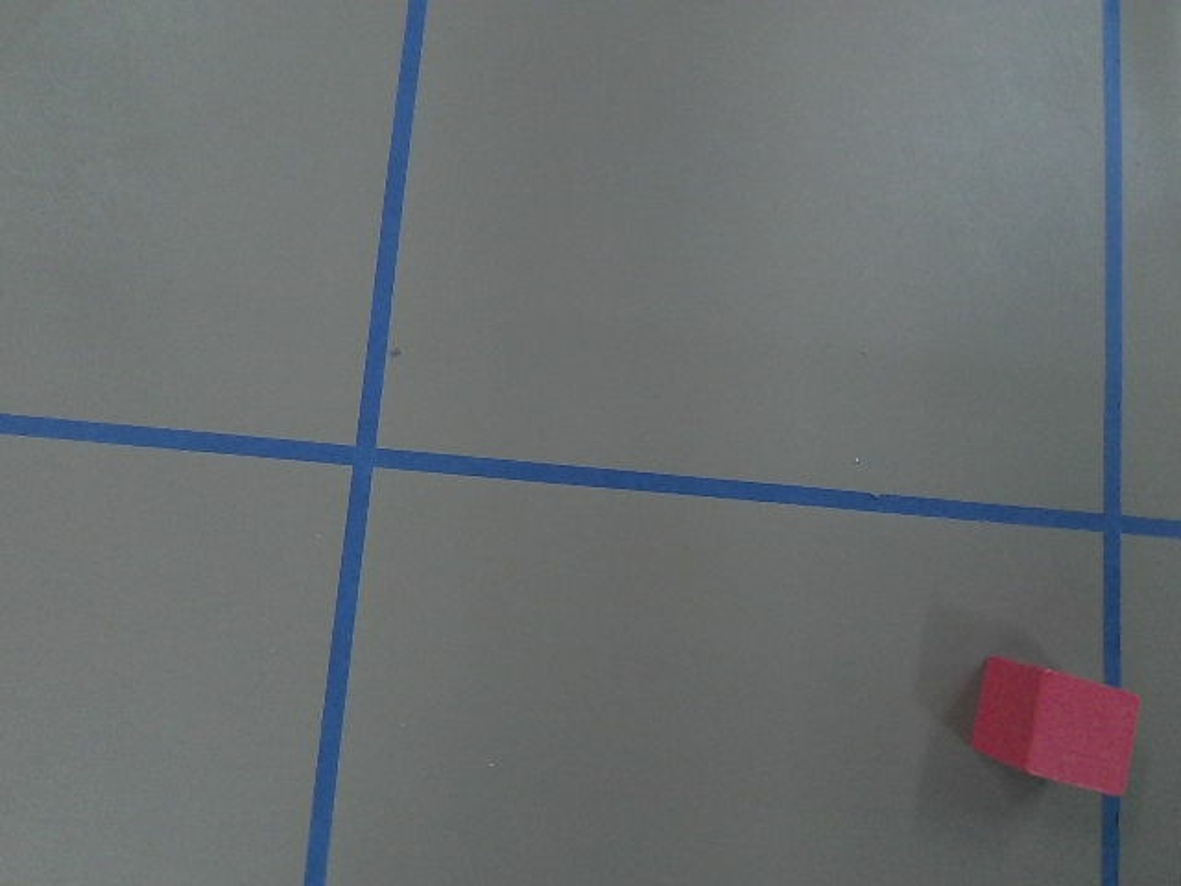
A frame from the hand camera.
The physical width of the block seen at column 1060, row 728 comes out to 1.9 in.
